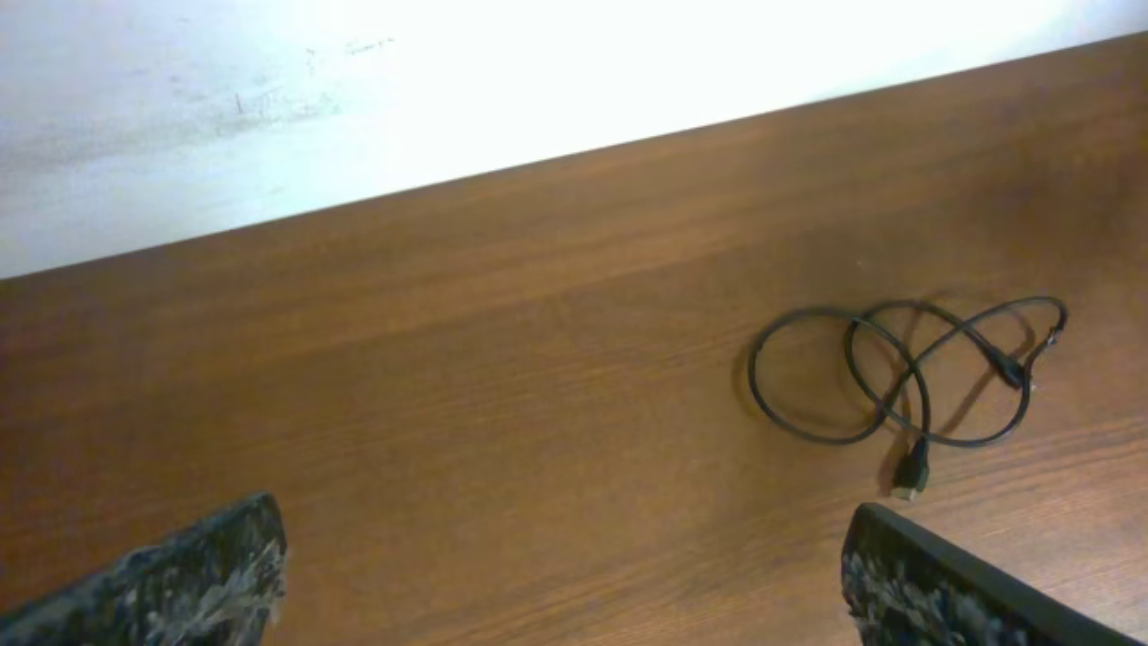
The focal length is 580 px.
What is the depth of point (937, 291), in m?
0.541
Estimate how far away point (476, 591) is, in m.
0.438
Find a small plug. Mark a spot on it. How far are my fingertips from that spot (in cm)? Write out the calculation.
Where the fingertips would meet: pixel (569, 530), depth ≈ 9.5 cm
Small plug: pixel (910, 478), depth ≈ 46.8 cm
Ahead = object depth − fingertip depth = 46.8 − 9.5 = 37.3 cm
Right of the fingertips ≈ 27.2 cm
Down from the fingertips ≈ 9.1 cm
Total distance = √(ahead² + right² + down²) = √(37.3² + 27.2² + 9.1²) = 47.1 cm
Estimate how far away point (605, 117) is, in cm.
56.8
